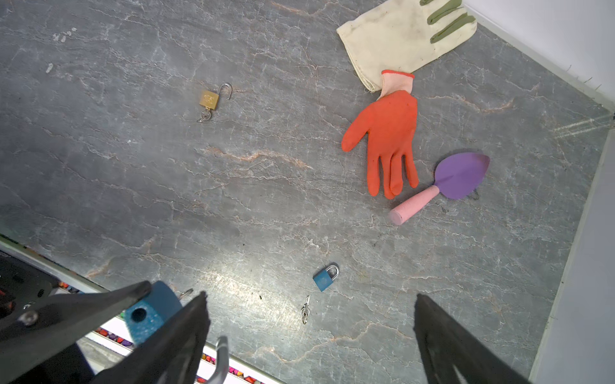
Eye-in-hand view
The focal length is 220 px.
**wrist cam: the brass padlock at pixel column 211, row 99 above or below the jaws' center line, how far
Answer in m. No need to be exact.**
Should be 0.05 m up.

**Give the vertical distance between the gripper's pointing direction and the loose key in the hand-mounted camera view. Answer in m. No need to be exact.**
Target offset 0.24 m down.

**How long is a straight line from the fingertips to the smaller blue padlock at pixel column 325, row 277, in m? No need to be exact.**
approx 0.27 m

**Give the depth of the loose key relative to the camera. Answer in m. No need to be exact.**
I'd say 0.35 m.

**Euclidean distance, fingertips → the orange glove, in m? No need to be exact.**
About 0.33 m from the orange glove.

**Compared with the jaws, is the purple trowel on the left or the right?**
Right, I think.

**Please estimate how far the purple trowel lies ahead of the gripper tips along its pointing axis. Answer in m. No need to be exact.**
0.29 m or so.

